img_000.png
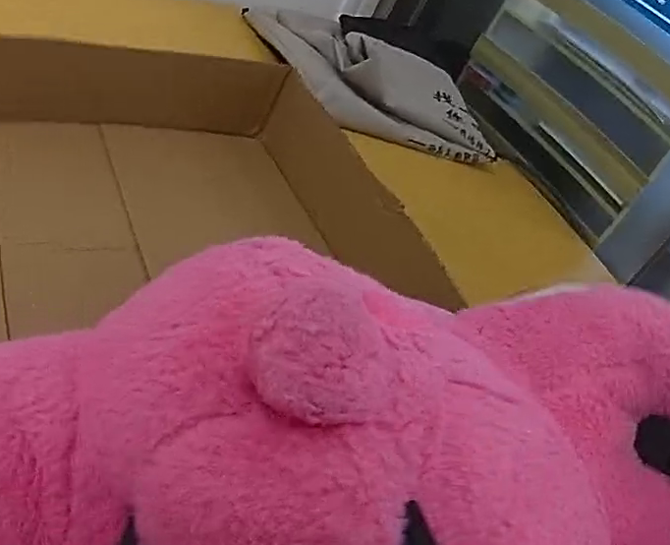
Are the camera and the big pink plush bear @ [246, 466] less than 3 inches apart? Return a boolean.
false

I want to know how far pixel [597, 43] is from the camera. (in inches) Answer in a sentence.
Its depth is about 32.9 inches.

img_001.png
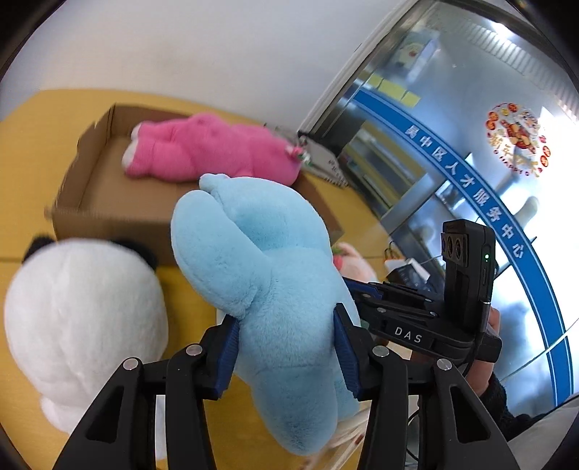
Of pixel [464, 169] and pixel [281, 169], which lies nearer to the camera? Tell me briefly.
Should be pixel [281, 169].

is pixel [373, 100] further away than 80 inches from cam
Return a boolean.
false

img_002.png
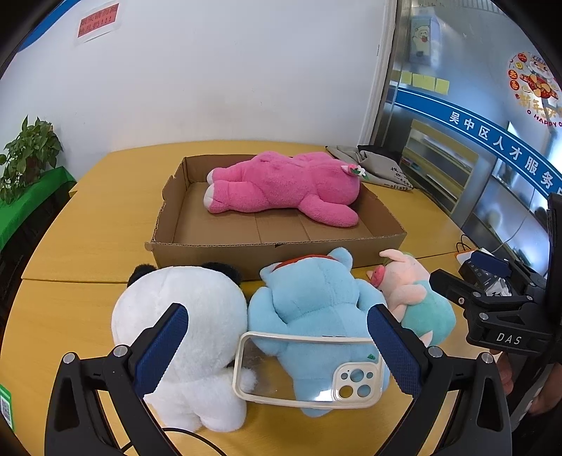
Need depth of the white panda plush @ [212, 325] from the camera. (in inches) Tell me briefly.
Estimated at 6.9 inches.

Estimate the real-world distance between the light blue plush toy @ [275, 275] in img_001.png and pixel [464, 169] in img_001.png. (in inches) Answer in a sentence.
It's about 35.5 inches.

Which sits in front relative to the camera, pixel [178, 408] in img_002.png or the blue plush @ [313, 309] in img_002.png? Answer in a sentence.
Pixel [178, 408] in img_002.png is nearer.

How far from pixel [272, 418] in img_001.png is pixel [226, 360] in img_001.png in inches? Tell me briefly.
Close to 1.7 inches.

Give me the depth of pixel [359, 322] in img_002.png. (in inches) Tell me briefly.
About 8.6 inches from the camera.

